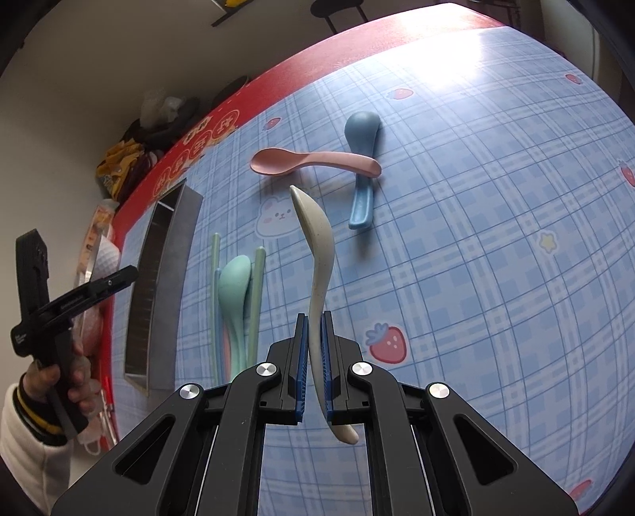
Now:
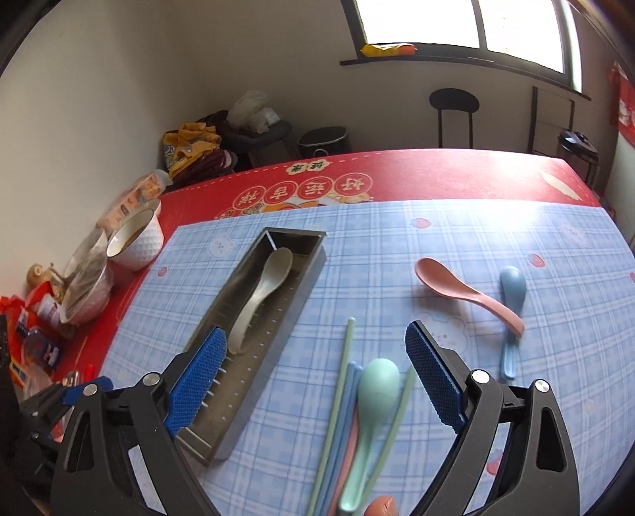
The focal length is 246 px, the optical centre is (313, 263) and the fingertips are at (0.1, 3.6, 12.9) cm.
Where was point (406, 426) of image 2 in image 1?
[265, 313]
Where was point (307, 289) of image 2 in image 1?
[187, 228]
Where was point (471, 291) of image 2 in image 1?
[304, 156]
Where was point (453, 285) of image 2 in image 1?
[287, 160]
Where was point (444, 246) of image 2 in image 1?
[290, 131]
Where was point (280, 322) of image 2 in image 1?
[169, 263]
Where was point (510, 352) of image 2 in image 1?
[361, 197]
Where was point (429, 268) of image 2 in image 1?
[264, 157]
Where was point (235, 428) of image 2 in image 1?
[165, 359]
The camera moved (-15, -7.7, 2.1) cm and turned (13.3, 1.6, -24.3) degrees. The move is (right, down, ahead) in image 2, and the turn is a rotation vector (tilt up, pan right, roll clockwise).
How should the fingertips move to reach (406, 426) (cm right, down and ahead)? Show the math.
In image 1: (265, 313)
Lens distortion: too large to triangulate
Depth: about 16.8 cm
Right of the camera: about 8.1 cm
Down from the camera: about 14.1 cm
From the fingertips = (right, down, depth) - fingertips = (8.1, 14.1, 16.8) - (0.1, 3.6, 12.9) = (8.0, 10.5, 3.9) cm
Between the fingers? no
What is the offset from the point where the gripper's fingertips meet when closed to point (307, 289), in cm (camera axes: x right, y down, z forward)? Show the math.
In image 1: (187, 228)
Lens distortion: too large to triangulate
Depth: about 27.7 cm
Right of the camera = (x - centre x) * depth / focal length = (307 - 313) * 27.7 / 246 = -0.7 cm
Down from the camera = (y - centre y) * depth / focal length = (289 - 263) * 27.7 / 246 = 2.9 cm
From the fingertips = (right, down, depth) - fingertips = (-0.7, 2.9, 27.7) - (0.1, 3.6, 12.9) = (-0.8, -0.7, 14.8) cm
Between the fingers? no
